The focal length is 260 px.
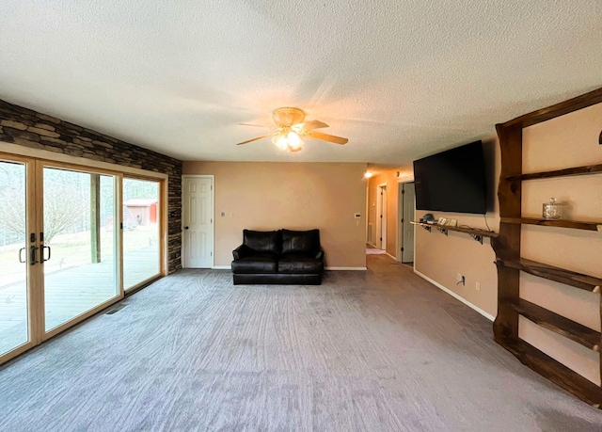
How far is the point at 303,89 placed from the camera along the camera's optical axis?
6.37 feet

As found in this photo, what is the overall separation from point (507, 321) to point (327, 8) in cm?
322

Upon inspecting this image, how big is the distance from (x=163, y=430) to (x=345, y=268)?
168 inches

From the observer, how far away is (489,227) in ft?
10.8

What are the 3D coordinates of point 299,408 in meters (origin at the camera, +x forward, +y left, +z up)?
(1.79, 0.01, -1.35)

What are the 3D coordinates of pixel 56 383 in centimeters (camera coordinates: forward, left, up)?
(201, 191, -131)

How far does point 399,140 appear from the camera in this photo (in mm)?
3475

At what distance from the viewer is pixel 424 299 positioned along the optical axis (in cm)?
384

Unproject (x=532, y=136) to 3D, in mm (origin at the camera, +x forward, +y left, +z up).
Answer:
(2516, -2272, 784)

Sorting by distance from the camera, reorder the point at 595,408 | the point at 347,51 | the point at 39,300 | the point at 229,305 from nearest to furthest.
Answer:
the point at 347,51, the point at 595,408, the point at 39,300, the point at 229,305

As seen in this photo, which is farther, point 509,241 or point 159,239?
point 159,239

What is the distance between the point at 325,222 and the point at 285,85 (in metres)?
3.81

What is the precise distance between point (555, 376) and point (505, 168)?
1.88m

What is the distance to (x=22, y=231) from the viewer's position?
2.44 meters

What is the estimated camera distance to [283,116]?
2.32 meters

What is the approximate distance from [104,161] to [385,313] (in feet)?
13.7

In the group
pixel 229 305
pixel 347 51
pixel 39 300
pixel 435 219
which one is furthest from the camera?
pixel 435 219

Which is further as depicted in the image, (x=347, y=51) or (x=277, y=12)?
(x=347, y=51)

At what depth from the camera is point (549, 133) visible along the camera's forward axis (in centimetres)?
234

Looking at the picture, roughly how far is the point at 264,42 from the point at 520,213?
2.88 metres

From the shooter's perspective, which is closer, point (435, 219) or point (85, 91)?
point (85, 91)

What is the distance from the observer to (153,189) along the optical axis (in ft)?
15.5

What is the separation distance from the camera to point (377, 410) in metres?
1.78
